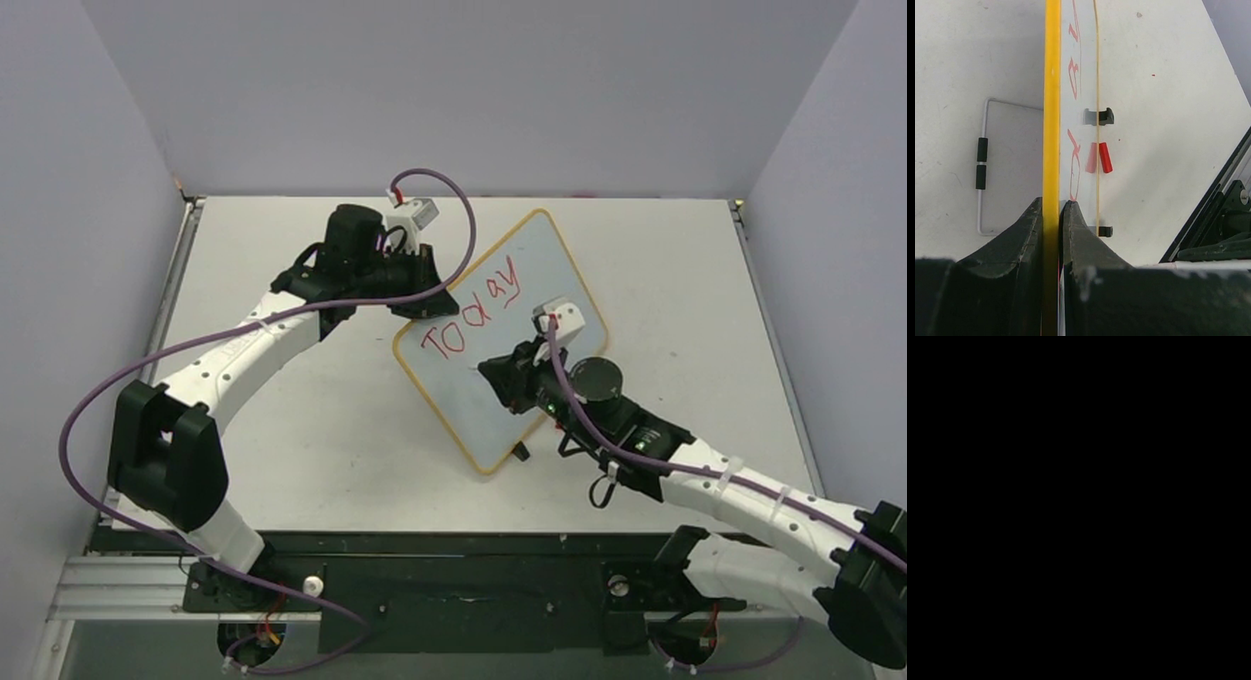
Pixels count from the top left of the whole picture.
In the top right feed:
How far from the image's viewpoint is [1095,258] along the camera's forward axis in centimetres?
7.8

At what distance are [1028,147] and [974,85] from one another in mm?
91

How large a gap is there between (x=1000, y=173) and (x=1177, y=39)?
0.401 m

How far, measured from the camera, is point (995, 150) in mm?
337

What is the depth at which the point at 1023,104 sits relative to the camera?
1.184 ft

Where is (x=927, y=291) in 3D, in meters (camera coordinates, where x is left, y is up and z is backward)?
(0.017, -0.013, -0.031)

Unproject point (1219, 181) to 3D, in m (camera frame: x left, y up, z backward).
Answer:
(-0.257, -0.026, -0.584)

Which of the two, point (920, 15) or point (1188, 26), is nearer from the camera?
point (920, 15)

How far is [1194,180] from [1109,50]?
26.8 centimetres

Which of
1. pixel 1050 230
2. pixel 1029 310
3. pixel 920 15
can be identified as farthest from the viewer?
pixel 920 15

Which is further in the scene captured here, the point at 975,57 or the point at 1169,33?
the point at 1169,33

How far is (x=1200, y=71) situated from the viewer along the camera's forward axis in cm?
57.3

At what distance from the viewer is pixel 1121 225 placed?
43.7cm

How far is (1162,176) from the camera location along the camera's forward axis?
0.494 metres

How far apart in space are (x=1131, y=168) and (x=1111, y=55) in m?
0.169

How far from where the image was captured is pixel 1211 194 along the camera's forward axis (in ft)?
1.859

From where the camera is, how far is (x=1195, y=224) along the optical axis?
533mm
